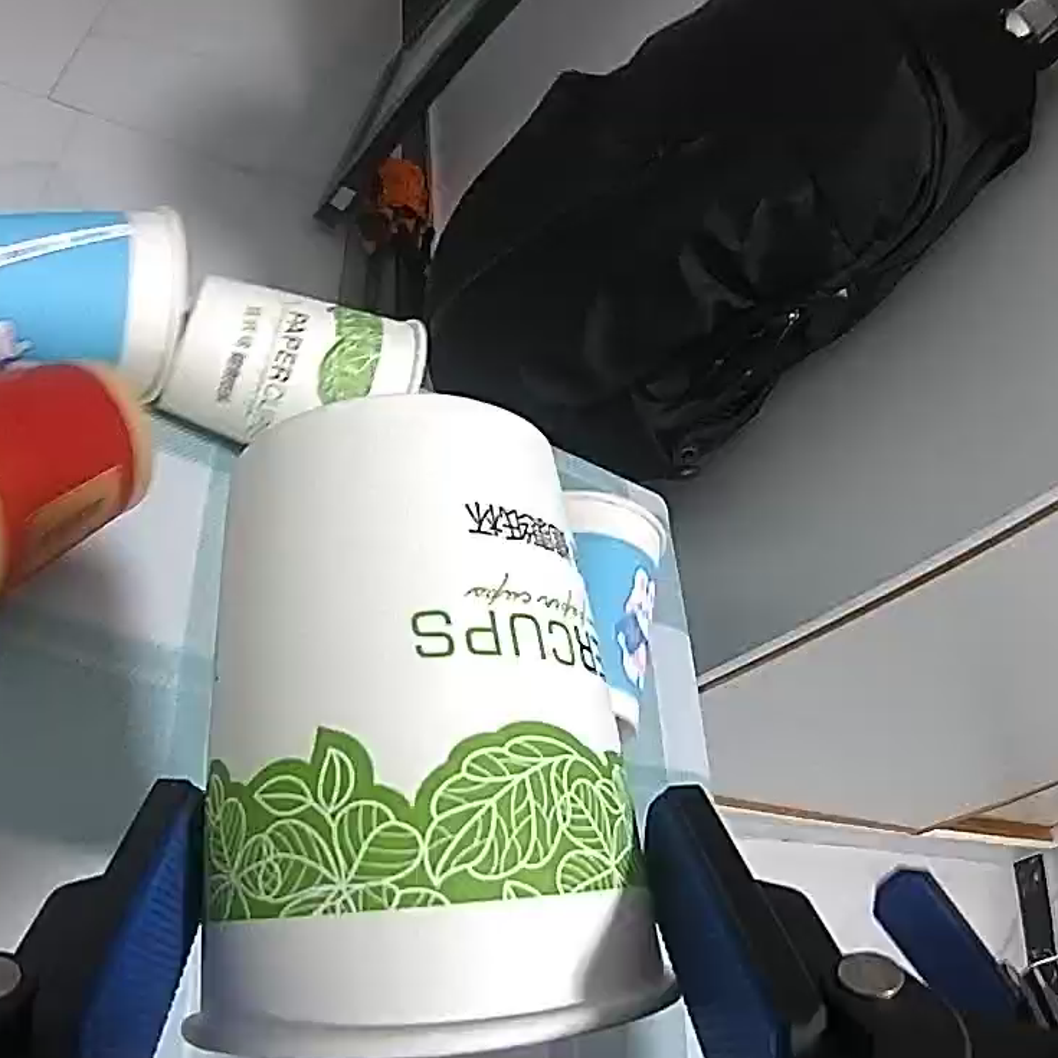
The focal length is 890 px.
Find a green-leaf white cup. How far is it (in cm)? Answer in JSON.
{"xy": [423, 868], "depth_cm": 8.6}
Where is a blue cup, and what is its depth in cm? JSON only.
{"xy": [15, 284], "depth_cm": 23.8}
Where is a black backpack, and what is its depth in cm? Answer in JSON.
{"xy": [687, 219], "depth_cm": 45.3}
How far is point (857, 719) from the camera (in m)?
0.661
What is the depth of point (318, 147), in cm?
121.1
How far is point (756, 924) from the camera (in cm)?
8.1
